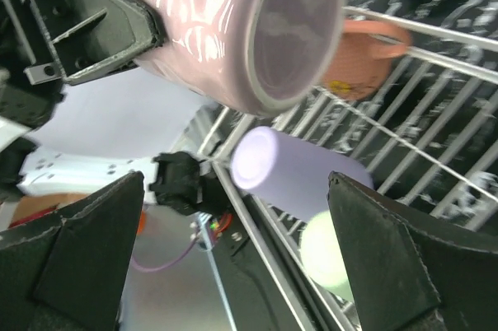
Left or right in the image: which way should the mauve cup at pixel 277,166 be moved to line up with the gripper? -> left
Does pushing the gripper 4.5 cm ahead make its fingertips overshoot the mauve cup at pixel 277,166? (Y/N) -> N
